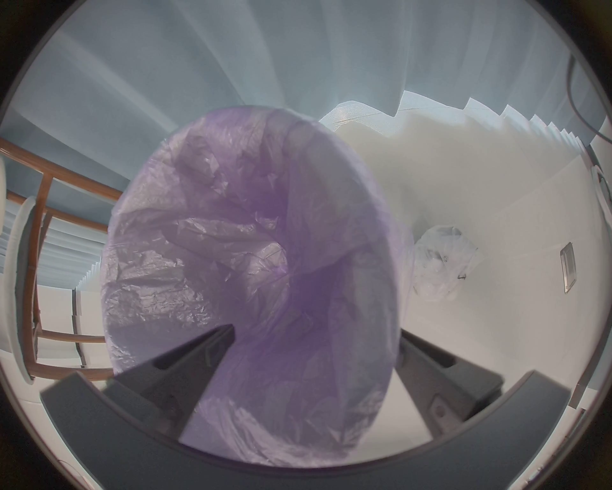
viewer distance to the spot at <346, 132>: 34.1 cm.
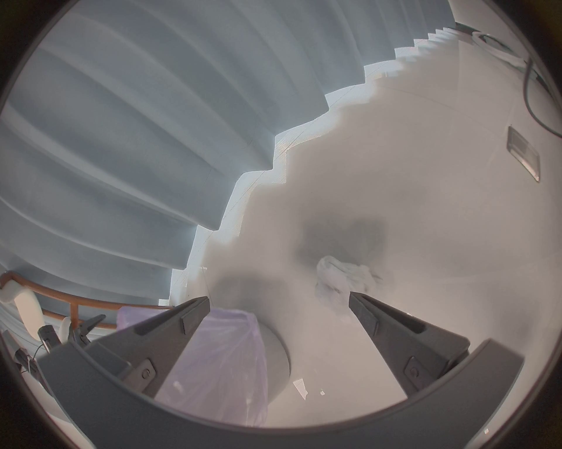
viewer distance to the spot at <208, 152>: 33.0 cm.
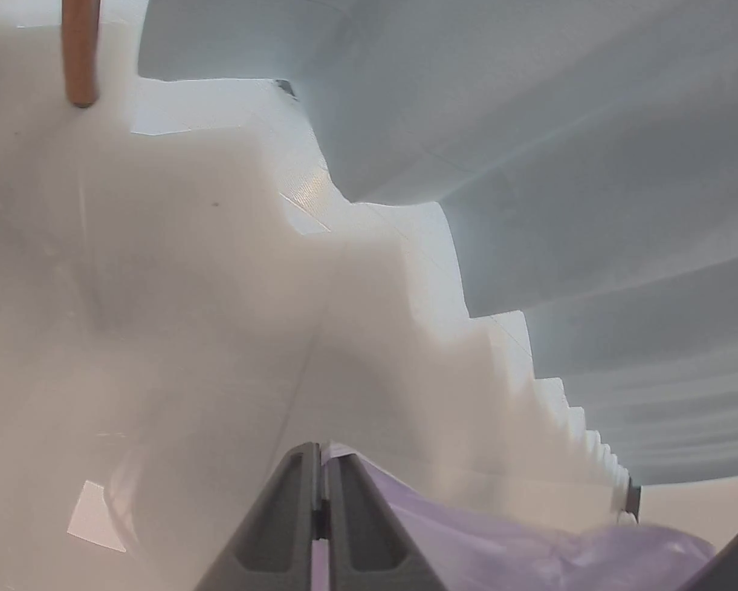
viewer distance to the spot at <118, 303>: 16.0 cm.
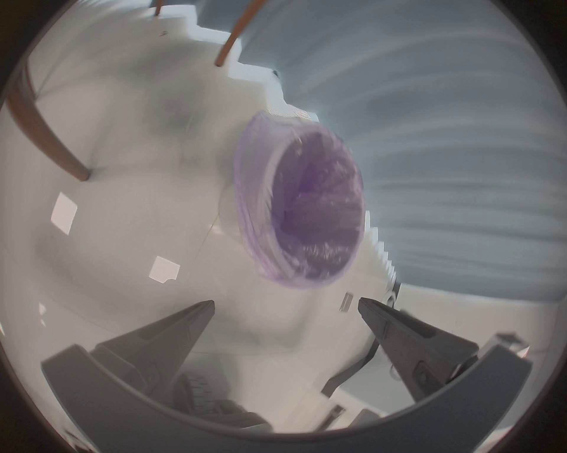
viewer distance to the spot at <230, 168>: 35.4 cm.
